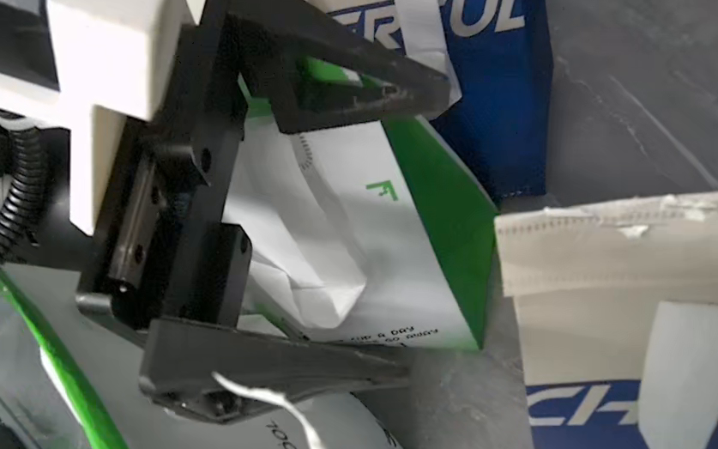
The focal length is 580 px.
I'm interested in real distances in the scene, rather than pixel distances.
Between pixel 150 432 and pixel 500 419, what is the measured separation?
27.1 cm

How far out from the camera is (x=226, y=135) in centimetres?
21.0

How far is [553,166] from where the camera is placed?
49.2 centimetres

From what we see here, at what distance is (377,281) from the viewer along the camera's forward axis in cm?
33.4

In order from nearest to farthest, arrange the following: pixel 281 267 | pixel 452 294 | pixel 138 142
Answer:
pixel 138 142 → pixel 281 267 → pixel 452 294

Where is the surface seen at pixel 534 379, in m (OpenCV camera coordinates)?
(0.067, 0.057, 0.226)

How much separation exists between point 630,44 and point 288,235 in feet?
1.206

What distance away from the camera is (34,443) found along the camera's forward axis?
0.554m

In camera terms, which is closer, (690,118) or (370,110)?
(370,110)

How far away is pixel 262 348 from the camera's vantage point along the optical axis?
17.4 cm

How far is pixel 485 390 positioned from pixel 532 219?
0.280 metres

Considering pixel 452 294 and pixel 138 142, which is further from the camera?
pixel 452 294

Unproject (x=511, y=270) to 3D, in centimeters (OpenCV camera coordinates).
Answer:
(4.6, 1.4, 18.5)

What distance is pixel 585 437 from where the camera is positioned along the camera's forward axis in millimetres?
250

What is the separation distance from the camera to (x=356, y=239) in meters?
0.304

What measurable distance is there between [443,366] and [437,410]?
3.2cm

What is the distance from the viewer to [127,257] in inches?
6.87

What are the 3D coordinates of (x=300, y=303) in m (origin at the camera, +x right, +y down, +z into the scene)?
(-0.035, 0.045, 0.342)

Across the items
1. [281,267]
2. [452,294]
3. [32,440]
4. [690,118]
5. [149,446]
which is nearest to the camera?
[149,446]

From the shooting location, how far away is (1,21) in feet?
0.377

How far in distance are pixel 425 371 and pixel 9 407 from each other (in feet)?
1.563

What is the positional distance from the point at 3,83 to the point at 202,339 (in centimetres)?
8.0

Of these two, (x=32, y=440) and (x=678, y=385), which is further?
(x=32, y=440)
